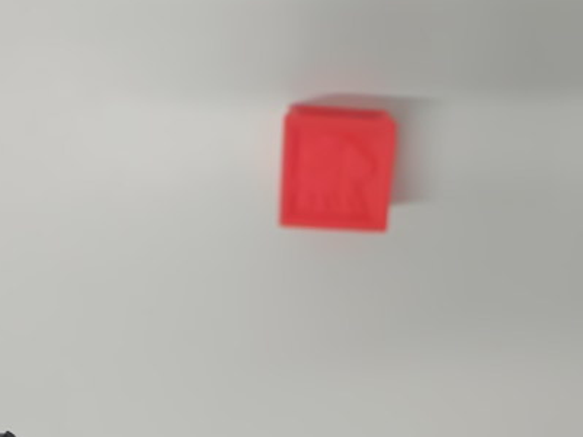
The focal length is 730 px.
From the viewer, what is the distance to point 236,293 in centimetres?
42.7

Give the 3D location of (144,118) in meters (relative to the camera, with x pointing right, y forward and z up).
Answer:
(-0.079, 0.408, 0.054)

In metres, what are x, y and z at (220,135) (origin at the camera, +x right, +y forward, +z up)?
(-0.039, 0.407, 0.045)

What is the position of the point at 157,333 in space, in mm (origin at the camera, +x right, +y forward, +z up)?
(-79, 437, -68)

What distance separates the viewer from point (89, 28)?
0.399m

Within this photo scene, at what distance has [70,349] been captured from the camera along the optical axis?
443 millimetres

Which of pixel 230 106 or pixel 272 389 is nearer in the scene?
pixel 230 106

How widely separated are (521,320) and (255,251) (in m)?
0.159

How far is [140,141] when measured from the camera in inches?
16.18

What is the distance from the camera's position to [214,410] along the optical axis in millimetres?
446

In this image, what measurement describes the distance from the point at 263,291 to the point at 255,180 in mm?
65

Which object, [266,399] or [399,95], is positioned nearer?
[399,95]

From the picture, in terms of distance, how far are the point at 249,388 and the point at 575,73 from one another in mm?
256

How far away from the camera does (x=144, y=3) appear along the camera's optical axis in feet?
1.294

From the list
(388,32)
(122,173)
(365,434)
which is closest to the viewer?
(388,32)

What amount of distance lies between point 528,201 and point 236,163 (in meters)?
0.163

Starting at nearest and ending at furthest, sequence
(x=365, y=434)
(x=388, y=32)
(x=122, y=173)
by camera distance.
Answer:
(x=388, y=32) → (x=122, y=173) → (x=365, y=434)

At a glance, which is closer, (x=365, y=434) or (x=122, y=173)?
(x=122, y=173)

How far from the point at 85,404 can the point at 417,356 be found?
0.669 feet

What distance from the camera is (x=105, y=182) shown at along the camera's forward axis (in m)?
0.418

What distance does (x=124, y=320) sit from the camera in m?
0.436

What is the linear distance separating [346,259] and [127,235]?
0.412ft

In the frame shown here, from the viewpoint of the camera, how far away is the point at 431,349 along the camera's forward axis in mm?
428
